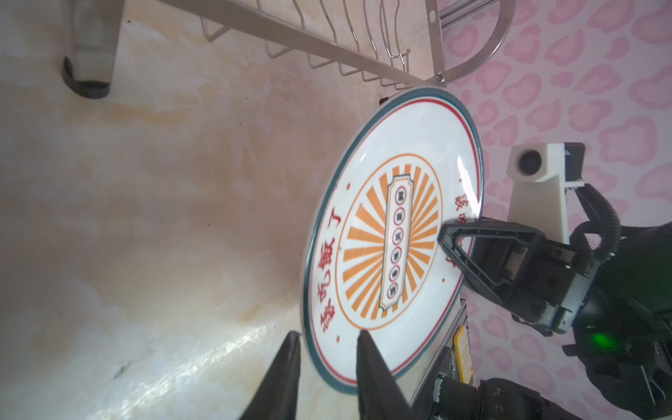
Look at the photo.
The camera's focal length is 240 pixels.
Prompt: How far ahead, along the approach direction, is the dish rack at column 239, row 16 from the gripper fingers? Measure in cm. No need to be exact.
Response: 4

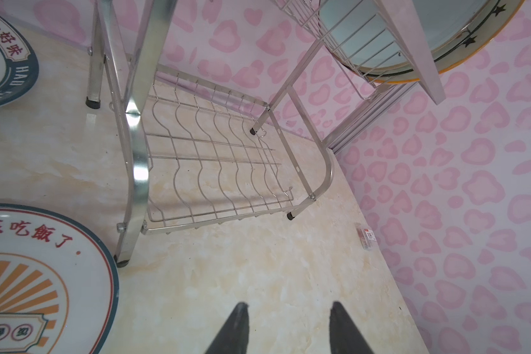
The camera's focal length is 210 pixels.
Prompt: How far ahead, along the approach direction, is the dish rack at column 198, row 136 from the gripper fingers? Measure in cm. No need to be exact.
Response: 37

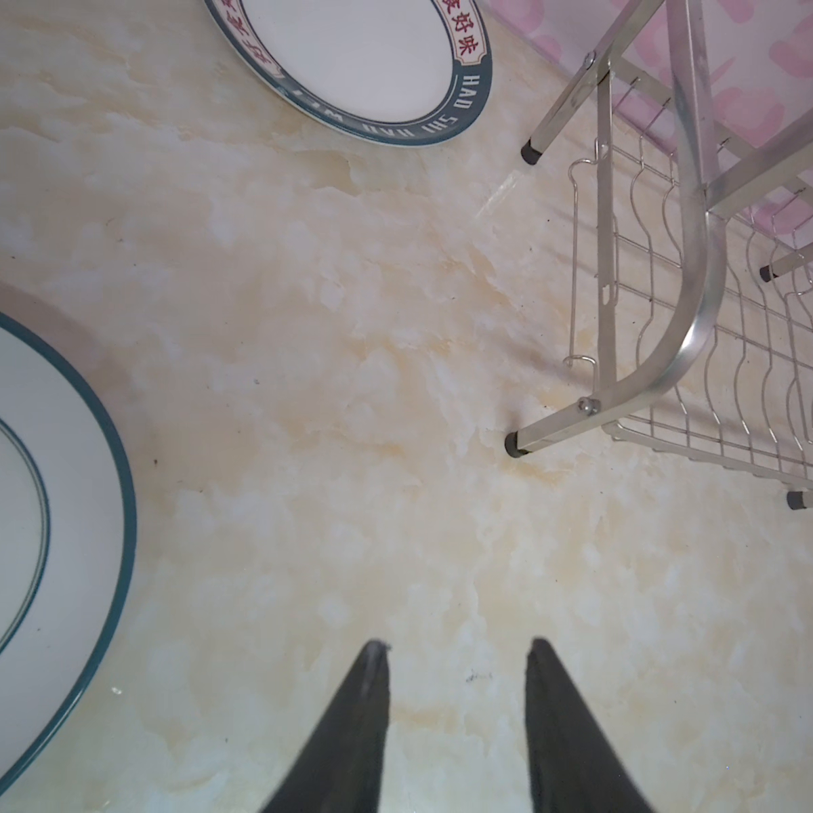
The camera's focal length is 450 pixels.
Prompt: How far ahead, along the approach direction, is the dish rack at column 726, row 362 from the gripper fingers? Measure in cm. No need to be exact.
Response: 34

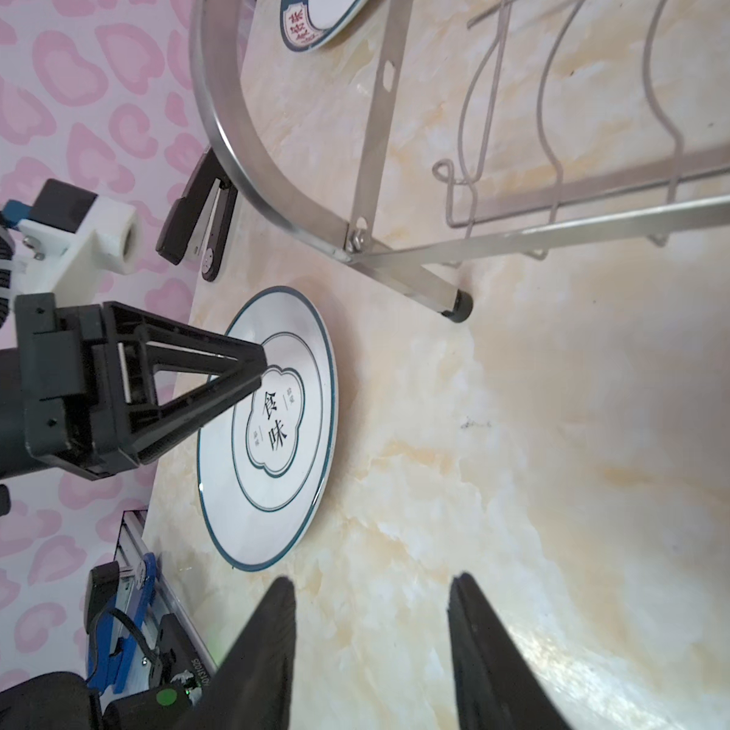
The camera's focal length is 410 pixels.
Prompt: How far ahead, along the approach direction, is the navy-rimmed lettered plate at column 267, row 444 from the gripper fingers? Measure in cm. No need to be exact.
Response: 21

